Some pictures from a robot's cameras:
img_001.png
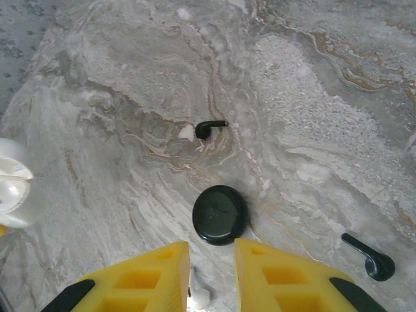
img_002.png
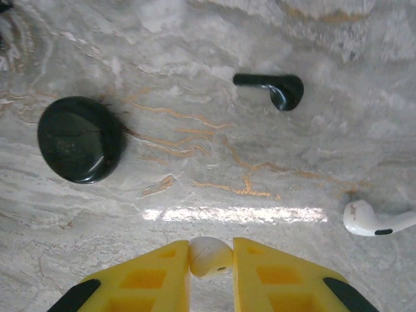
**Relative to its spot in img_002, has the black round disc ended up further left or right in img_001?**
right

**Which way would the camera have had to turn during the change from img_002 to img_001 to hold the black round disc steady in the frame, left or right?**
right

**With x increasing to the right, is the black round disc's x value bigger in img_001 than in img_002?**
yes

